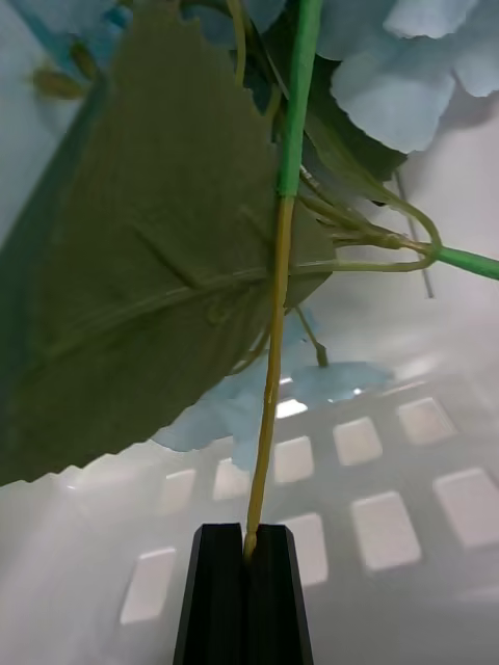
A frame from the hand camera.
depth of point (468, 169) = 15 cm
